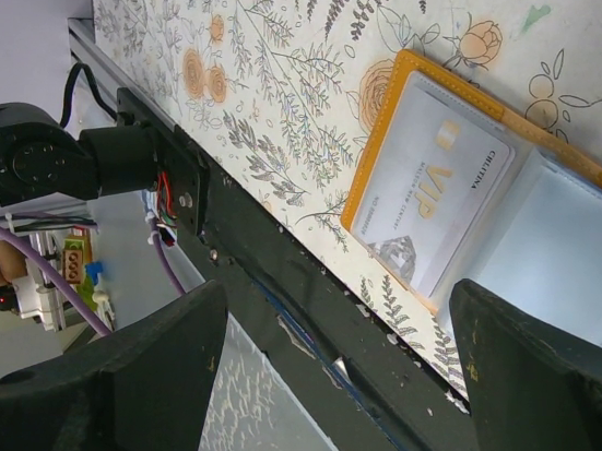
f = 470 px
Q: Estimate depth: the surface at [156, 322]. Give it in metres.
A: 0.106 m
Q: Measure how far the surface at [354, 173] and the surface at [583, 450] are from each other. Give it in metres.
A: 0.204 m
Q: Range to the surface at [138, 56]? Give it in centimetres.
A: 48.1 cm
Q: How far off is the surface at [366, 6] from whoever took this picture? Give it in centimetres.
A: 22.6 cm
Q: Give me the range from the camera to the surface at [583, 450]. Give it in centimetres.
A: 6.4 cm
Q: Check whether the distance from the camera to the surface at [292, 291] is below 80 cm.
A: Yep
